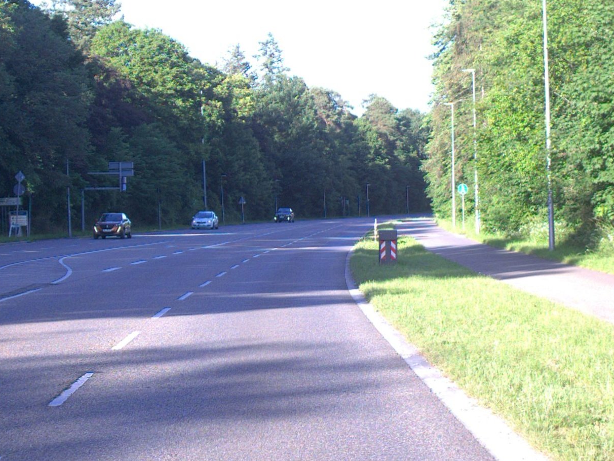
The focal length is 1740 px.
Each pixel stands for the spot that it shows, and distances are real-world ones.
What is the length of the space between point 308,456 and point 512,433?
6.91 ft

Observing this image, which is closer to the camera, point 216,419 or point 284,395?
point 216,419

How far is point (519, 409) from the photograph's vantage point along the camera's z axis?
45.0 ft

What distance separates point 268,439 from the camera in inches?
480

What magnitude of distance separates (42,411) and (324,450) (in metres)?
3.16

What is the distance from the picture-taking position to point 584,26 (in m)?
54.7

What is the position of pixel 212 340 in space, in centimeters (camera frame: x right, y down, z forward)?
(-119, 136, 2171)

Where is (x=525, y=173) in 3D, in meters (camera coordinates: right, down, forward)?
(8.48, -2.19, 67.70)

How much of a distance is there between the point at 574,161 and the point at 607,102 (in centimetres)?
762

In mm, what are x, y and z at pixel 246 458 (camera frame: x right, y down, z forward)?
(-390, 1462, 11222)

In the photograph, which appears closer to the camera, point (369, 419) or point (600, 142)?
point (369, 419)

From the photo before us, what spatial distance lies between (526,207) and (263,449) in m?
58.4

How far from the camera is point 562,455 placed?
36.7ft

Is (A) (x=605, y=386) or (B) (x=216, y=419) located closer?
(B) (x=216, y=419)

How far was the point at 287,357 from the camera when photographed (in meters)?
19.2

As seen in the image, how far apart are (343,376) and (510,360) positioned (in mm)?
2278

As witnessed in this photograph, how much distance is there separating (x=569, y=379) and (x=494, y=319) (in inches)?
348

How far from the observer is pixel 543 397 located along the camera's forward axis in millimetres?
14545

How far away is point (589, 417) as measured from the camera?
13532 mm

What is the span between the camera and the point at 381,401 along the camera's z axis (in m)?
14.9

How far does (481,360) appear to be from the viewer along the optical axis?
18.4 metres

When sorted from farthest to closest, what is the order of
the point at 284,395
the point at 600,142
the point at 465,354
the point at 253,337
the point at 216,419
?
the point at 600,142
the point at 253,337
the point at 465,354
the point at 284,395
the point at 216,419

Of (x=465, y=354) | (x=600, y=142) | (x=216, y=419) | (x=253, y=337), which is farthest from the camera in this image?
(x=600, y=142)
